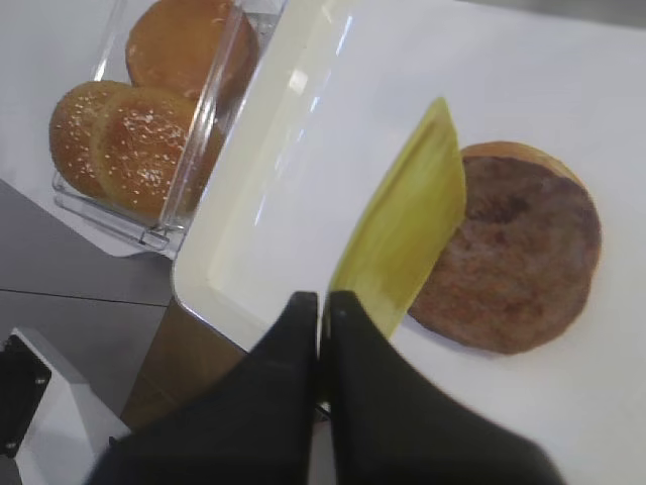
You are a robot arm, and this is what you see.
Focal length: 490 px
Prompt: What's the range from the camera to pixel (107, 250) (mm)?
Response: 414 millimetres, roughly.

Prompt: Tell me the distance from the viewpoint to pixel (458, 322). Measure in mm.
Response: I'd say 218 millimetres.

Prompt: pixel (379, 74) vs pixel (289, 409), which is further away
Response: The farther one is pixel (379, 74).

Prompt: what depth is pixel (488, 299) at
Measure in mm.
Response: That's 215 millimetres.

